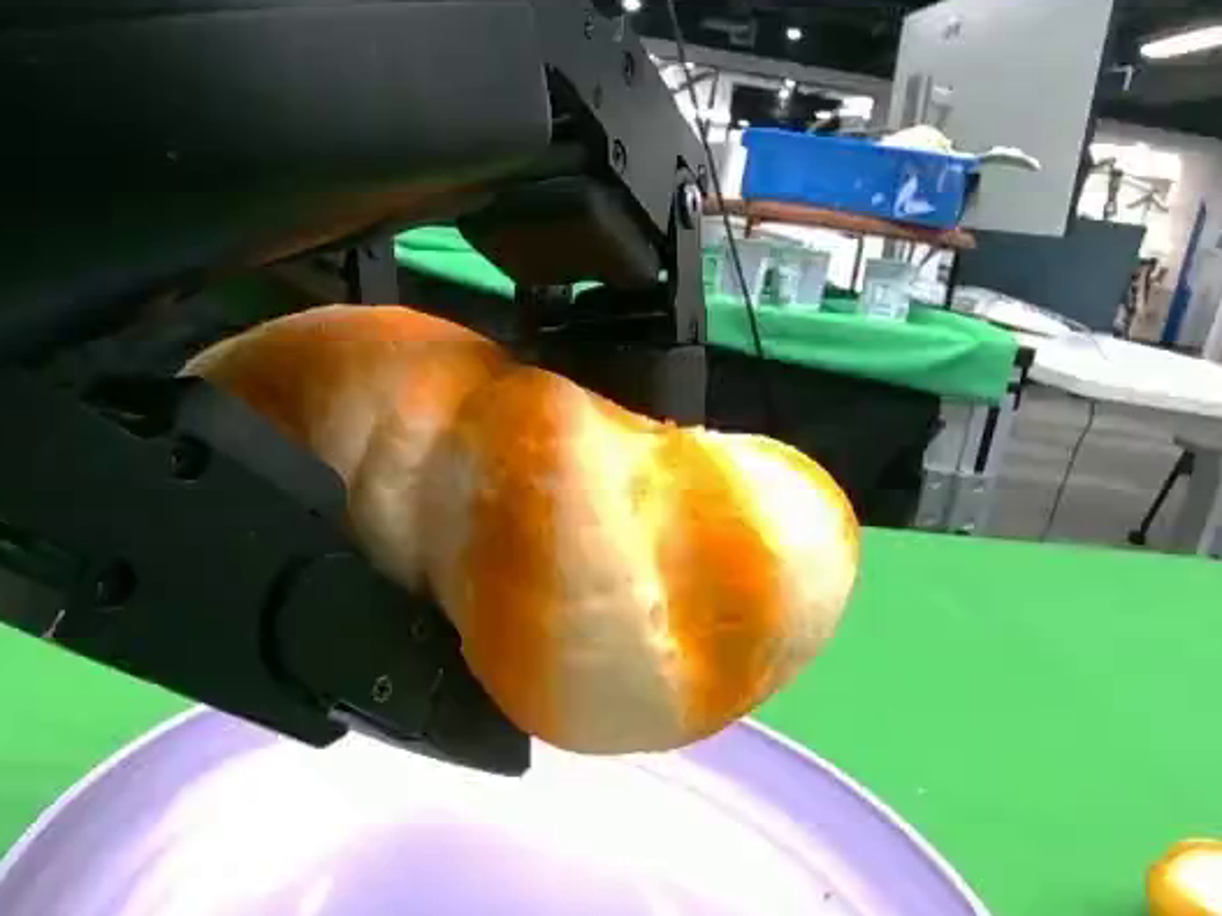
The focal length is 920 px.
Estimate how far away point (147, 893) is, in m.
0.191
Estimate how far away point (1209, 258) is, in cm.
510.9
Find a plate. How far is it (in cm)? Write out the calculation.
Location: (490, 880)
Edge pixels: (19, 840), (921, 840)
Apparent span = 921 - 19 = 902 px
Real span ≈ 18.8 cm
Depth = focal length * real span / apparent span = 920 * 18.8 / 902 = 19.2 cm
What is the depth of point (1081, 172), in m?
1.087
